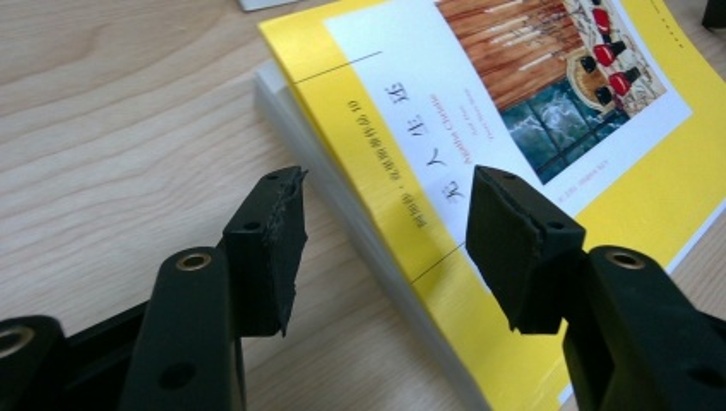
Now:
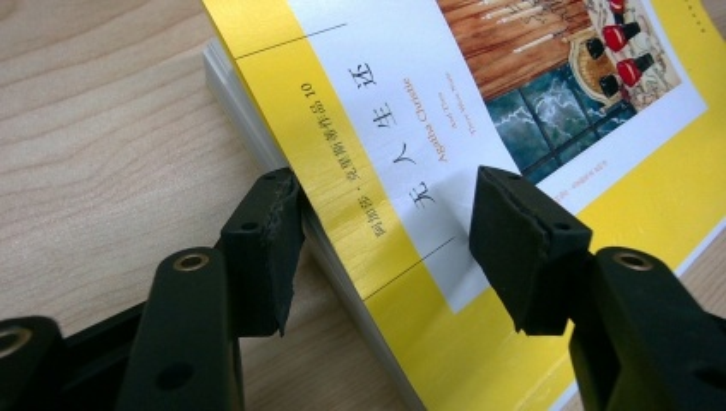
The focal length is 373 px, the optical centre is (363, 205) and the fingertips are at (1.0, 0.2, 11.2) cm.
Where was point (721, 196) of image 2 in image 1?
[713, 189]
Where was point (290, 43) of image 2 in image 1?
[338, 69]
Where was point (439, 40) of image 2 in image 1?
[457, 62]
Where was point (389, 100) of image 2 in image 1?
[420, 112]
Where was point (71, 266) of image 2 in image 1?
[152, 264]
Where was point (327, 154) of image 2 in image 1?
[374, 159]
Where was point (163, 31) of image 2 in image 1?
[214, 62]
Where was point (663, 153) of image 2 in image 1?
[658, 152]
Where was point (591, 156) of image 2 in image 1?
[593, 157]
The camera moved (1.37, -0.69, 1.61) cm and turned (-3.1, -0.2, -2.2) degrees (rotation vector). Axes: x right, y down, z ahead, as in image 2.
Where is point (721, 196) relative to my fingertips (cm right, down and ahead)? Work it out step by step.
In image 1: (713, 189)
Lens distortion: small
Without the rotation = (713, 189) rotated by (3.1, 0.2, 2.2) degrees = (717, 182)
Parallax in y = 182 - 196 = -14 px
Pixels from centre = 182 - 205 = -23 px
Depth = (focal length · move down - pixels from centre · move ahead) / parallax = (373 · (-0.69) - (-23) · 1.61) / (-14) = (-257.37 - (-37.03)) / (-14) = -220.34 / (-14) = 15.7 cm
Right of the camera = (x - centre x) · depth / focal length = (721 - 363) · 15.7 / 373 = 15.1 cm
Down from the camera = (y - centre y) · depth / focal length = (196 - 205) · 15.7 / 373 = -0.4 cm
Offset = (right, down, depth) - fingertips = (15.1, -0.4, 15.7) - (1.0, 0.2, 11.2) = (14.1, -0.6, 4.5) cm
Would closing now pinch that exact spot? no
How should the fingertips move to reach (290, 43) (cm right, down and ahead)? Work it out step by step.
In image 1: (338, 69)
Lens distortion: small
Without the rotation = (338, 69) rotated by (3.1, 0.2, 2.2) degrees = (345, 45)
Parallax in x = 345 - 290 = 55 px
Pixels from centre = 345 - 363 = -18 px
Depth = (focal length · move right - pixels from centre · move ahead) / parallax = (373 · 1.37 - (-18) · 1.61) / 55 = (511.01 - (-28.98)) / 55 = 539.99 / 55 = 9.8 cm
Right of the camera = (x - centre x) · depth / focal length = (290 - 363) · 9.8 / 373 = -1.9 cm
Down from the camera = (y - centre y) · depth / focal length = (43 - 205) · 9.8 / 373 = -4.3 cm
Offset = (right, down, depth) - fingertips = (-1.9, -4.3, 9.8) - (1.0, 0.2, 11.2) = (-2.9, -4.5, -1.4) cm
Would closing now pinch that exact spot? no
